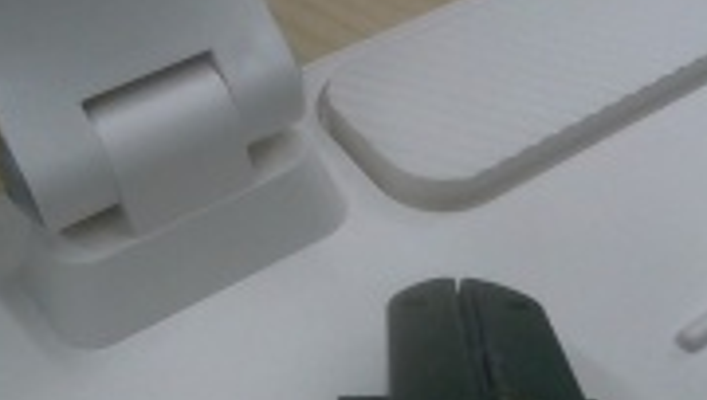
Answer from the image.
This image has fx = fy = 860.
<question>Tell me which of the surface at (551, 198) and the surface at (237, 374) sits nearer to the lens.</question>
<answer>The surface at (237, 374) is in front.</answer>
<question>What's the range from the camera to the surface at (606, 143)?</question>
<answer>Depth: 143 millimeters.</answer>
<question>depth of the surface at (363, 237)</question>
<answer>Estimated at 131 millimeters.</answer>
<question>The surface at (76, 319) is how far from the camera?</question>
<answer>Close to 114 millimeters.</answer>
